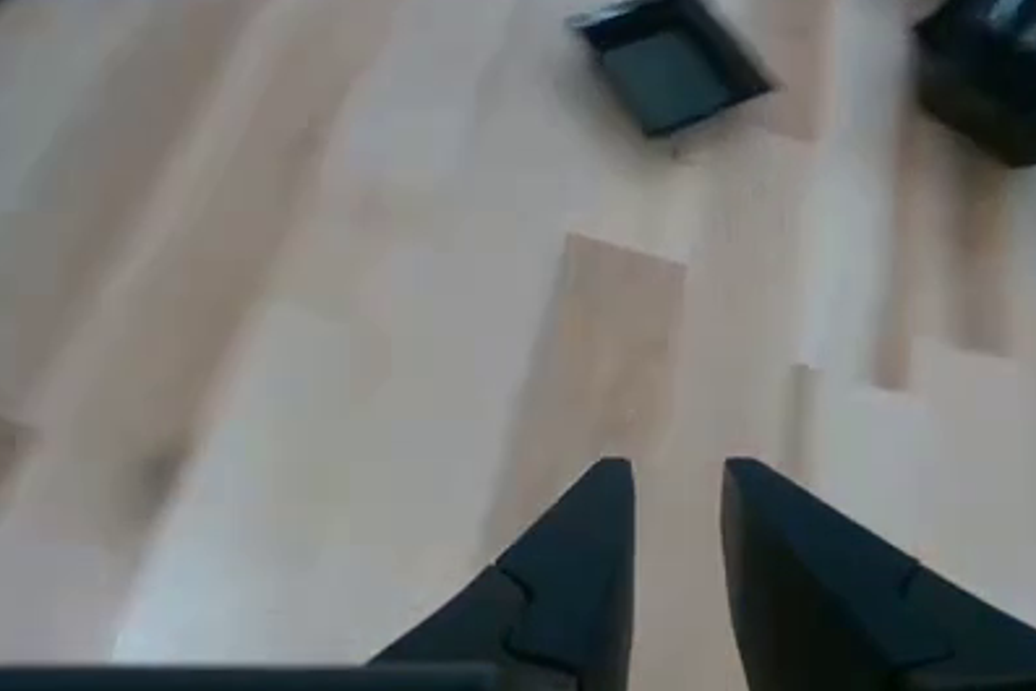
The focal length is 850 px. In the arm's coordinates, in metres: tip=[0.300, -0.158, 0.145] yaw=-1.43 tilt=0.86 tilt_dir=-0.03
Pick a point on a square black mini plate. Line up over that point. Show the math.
Square black mini plate: at (679, 69)
Going straight down, the gripper lands at: (540, 670)
Error right in the picture ≈ 0.045 m
Error up in the picture ≈ 0.227 m
Picture right, in the arm's axes = (cos(yaw), sin(yaw)) = (cos(-1.43), sin(-1.43)) = (0.140, -0.990)
Picture up, in the arm's axes = (-sin(yaw), cos(yaw)) = (0.990, 0.140)
Move = error right * picture right + error up * picture up = 0.045 * (0.140, -0.990) + 0.227 * (0.990, 0.140) = (0.231, -0.013) m
Goal = tip + move = (0.300, -0.158) + (0.231, -0.013) = (0.531, -0.171) m
Distance to move = sqrt(0.231^2 + (-0.013)^2) = 0.231 m
Lined up before the move (within 0.02 m)? 0.231 >= 0.02, so no
